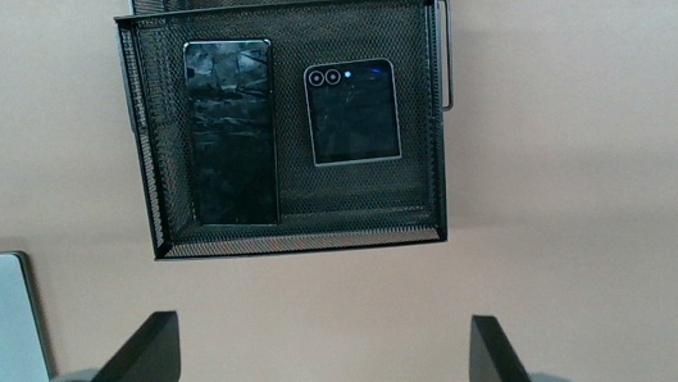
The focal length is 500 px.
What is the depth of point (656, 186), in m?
0.56
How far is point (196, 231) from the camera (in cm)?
45.5
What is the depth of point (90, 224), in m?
0.57
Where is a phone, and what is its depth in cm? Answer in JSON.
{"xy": [228, 73], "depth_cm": 40.2}
